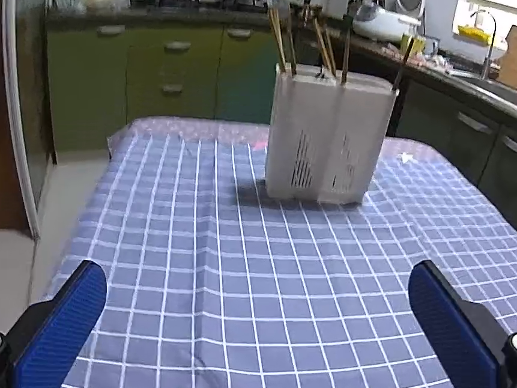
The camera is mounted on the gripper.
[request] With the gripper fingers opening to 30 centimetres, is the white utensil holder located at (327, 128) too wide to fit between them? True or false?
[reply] false
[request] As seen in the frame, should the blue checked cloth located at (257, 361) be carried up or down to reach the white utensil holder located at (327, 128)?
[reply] up
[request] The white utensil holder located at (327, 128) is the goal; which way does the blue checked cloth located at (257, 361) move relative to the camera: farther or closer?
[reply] farther
